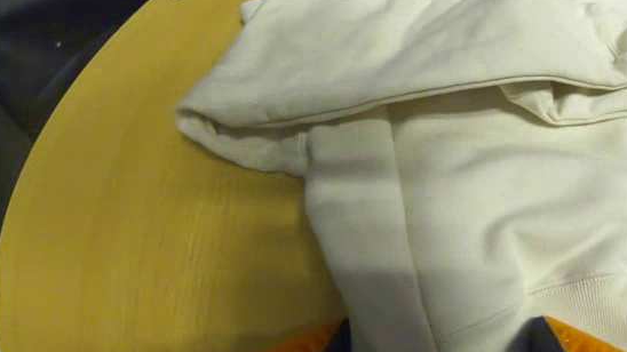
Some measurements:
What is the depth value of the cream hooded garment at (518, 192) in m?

0.140 m.

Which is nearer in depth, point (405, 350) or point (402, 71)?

Point (405, 350).

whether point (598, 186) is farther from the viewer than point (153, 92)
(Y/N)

N.

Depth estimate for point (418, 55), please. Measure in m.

0.183 m.

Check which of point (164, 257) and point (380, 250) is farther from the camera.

Point (164, 257).

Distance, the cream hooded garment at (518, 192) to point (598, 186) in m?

0.040 m.

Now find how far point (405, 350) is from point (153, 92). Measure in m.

0.310 m.

